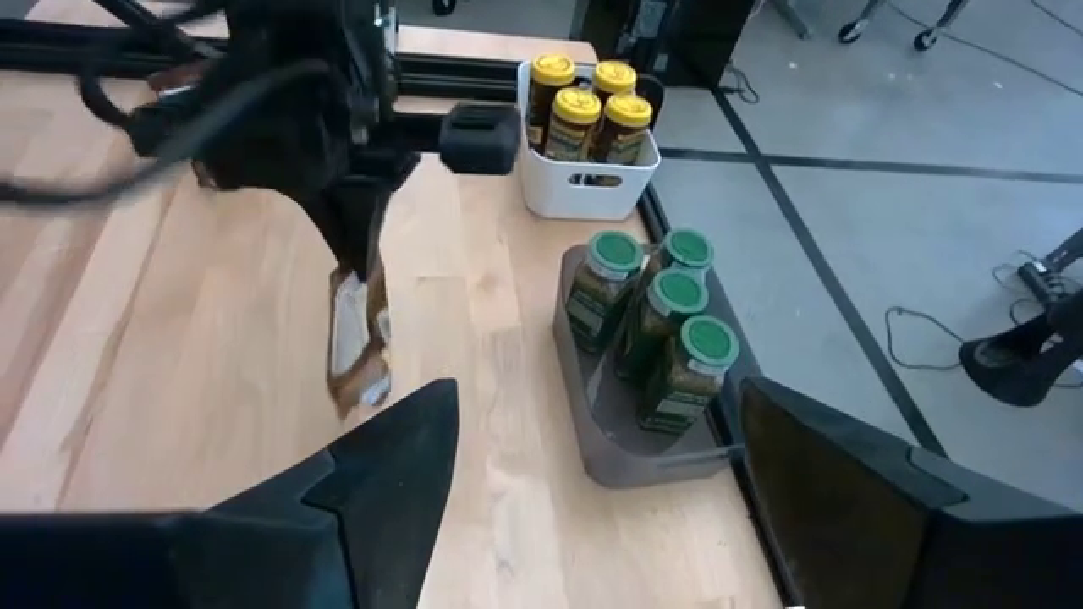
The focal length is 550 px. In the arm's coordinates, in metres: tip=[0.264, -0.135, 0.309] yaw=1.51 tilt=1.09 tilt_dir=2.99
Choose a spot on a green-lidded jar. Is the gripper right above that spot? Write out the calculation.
Green-lidded jar: pixel (606, 273)
Spot straight below the gripper: below the picture
Error right in the picture ≈ 0.073 m
Error up in the picture ≈ 0.245 m
Picture right, in the arm's axes = (cos(yaw), sin(yaw)) = (cos(1.51), sin(1.51)) = (0.061, 0.998)
Picture up, in the arm's axes = (-sin(yaw), cos(yaw)) = (-0.998, 0.061)
Move = error right × picture right + error up × picture up = 0.073 × (0.061, 0.998) + 0.245 × (-0.998, 0.061) = (-0.240, 0.088) m
Goal = tip + move = (0.264, -0.135) + (-0.240, 0.088) = (0.024, -0.047) m
Distance to move = √((-0.240)² + 0.088²) = 0.256 m
Lined up (within 0.02 m)? 0.256 ≥ 0.02, so no
